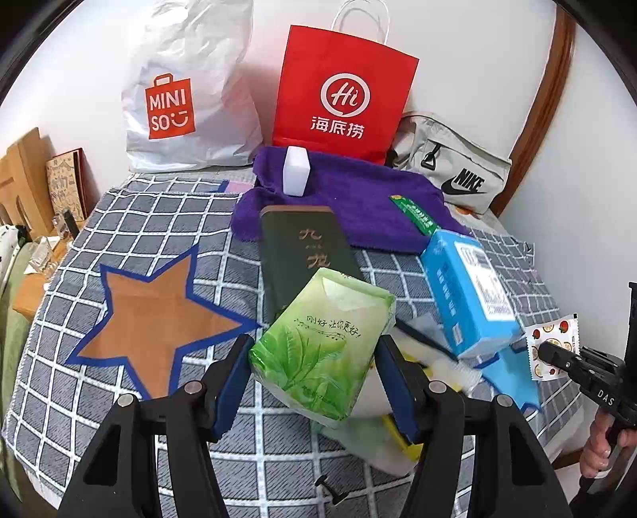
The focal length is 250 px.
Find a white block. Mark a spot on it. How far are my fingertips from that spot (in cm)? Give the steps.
Where the fingertips would meet: at (314, 341), depth ≈ 13.1 cm
White block: at (297, 175), depth ≈ 32.2 cm
Forward = object depth - fingertip depth = 32.2 - 13.1 = 19.1 cm
Right of the fingertips ≈ -2.4 cm
Down from the fingertips ≈ -17.7 cm
Total distance = sqrt(forward^2 + right^2 + down^2) = sqrt(19.1^2 + (-2.4)^2 + (-17.7)^2) = 26.2 cm
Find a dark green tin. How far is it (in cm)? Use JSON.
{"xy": [307, 246], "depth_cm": 20.8}
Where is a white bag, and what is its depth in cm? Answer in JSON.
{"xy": [187, 103], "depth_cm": 24.5}
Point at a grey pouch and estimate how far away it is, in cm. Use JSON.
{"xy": [458, 175], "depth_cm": 43.5}
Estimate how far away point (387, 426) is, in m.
0.151
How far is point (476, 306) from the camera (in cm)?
21.8
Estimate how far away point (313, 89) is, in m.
0.326
